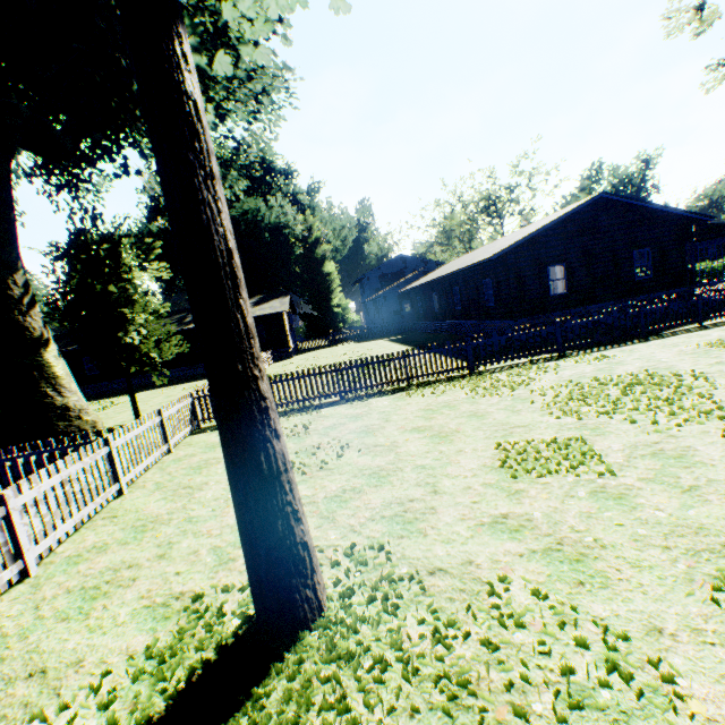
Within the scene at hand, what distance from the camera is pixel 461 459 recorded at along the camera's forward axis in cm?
641

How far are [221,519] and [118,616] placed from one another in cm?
187

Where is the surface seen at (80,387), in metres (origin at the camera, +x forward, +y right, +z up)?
(32.59, -25.31, -2.29)

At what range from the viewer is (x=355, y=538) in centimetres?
469

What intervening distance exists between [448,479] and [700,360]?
8.80 meters

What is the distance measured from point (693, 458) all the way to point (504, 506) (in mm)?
2867

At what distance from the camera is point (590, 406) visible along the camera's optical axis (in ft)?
25.6

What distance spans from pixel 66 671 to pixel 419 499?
423 centimetres

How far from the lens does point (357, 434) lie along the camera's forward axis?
8.80m

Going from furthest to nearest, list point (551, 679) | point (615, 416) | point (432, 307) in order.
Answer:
1. point (432, 307)
2. point (615, 416)
3. point (551, 679)

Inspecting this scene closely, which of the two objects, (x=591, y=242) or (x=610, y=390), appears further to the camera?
(x=591, y=242)

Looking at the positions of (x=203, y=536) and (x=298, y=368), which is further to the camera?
(x=298, y=368)

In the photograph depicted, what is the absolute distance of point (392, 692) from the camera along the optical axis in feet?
8.92

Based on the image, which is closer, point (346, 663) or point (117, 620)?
point (346, 663)

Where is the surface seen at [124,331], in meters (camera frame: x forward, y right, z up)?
(12.16, -8.00, 1.05)

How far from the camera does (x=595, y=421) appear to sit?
22.8ft

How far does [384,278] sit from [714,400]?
46614 mm

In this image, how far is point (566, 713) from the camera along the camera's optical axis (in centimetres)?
239

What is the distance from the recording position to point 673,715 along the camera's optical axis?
2.28m

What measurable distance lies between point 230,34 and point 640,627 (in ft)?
63.1

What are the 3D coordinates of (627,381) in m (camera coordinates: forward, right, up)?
(9.09, 6.63, -0.47)

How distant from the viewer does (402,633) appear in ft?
10.5

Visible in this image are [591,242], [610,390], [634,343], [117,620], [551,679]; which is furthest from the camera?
[591,242]
